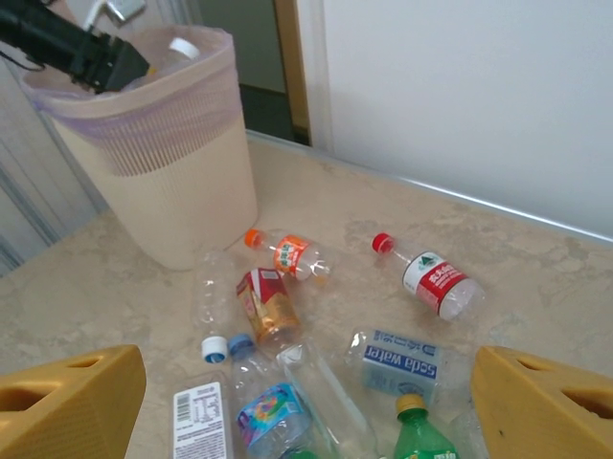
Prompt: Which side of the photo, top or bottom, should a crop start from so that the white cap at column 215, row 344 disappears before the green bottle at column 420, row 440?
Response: top

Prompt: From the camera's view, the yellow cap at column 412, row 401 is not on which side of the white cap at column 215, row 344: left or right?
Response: left

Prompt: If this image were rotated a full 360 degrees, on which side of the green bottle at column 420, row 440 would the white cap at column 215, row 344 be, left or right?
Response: left

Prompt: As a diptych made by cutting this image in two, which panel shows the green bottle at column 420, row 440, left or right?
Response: right

